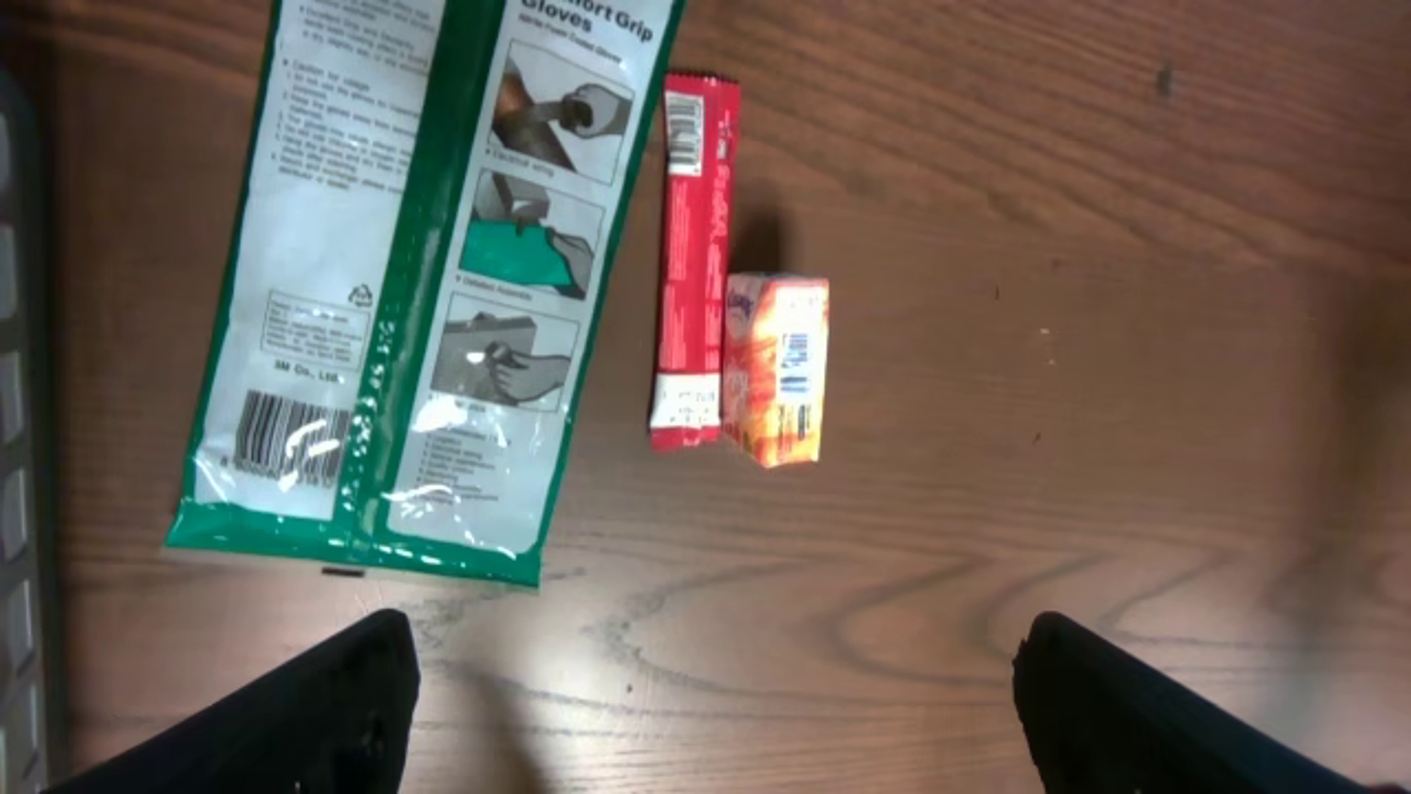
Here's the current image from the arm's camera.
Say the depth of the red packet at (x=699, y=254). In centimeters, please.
30.3 centimeters
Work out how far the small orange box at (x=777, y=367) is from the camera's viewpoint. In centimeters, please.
27.9 centimeters
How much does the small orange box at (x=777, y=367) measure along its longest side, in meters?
0.075 meters
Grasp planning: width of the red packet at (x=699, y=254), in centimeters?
3.0 centimeters
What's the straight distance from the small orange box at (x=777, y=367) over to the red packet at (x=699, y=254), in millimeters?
62 millimeters
